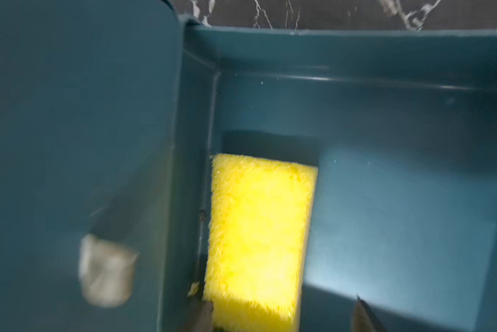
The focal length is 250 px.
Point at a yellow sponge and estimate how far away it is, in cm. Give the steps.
Pixel: (262, 190)
Opposite edges: (208, 248), (303, 259)
Size in the image = √((303 − 208)² + (259 − 248)²) = 96 px
Physical size ≈ 6.7 cm
Depth = focal length × physical size ÷ size in the image = 250 × 6.7 ÷ 96 = 17.4 cm
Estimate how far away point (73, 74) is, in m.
0.07
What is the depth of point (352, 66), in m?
0.14
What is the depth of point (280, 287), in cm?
16.0
